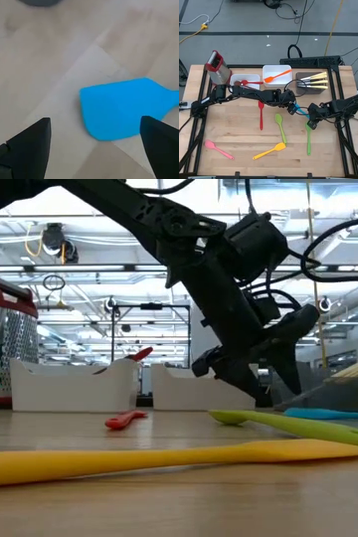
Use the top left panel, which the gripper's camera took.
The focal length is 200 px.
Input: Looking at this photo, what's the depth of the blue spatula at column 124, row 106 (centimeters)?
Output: 13.6 cm
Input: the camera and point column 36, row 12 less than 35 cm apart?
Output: yes
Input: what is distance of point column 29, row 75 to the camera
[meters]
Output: 0.128 m
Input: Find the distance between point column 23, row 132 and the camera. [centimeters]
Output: 8.4 cm
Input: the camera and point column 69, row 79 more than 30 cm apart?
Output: no
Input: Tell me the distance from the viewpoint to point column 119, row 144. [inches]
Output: 5.2 in
